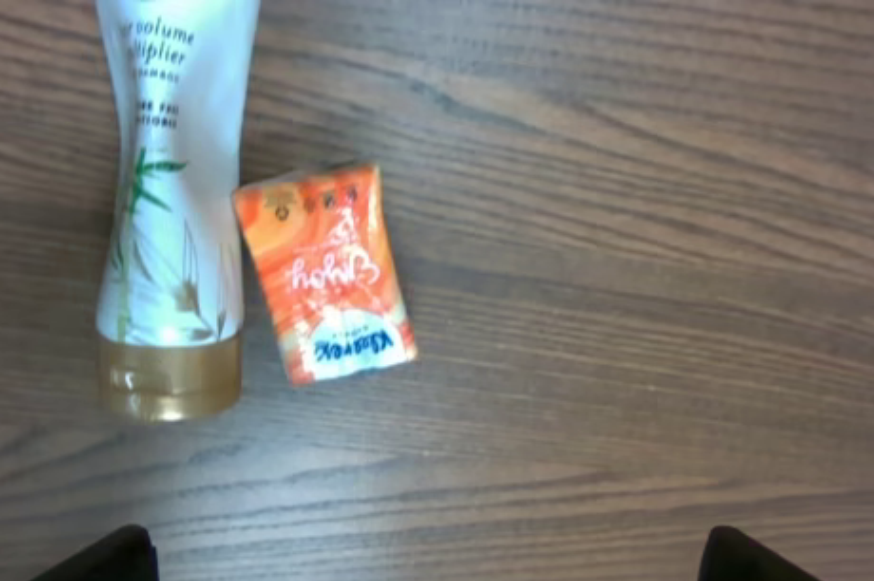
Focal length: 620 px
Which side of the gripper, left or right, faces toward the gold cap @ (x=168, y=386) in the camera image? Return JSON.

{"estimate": "left"}

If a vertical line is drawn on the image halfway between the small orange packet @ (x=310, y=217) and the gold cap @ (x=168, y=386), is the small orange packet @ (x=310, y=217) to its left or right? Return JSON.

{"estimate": "right"}

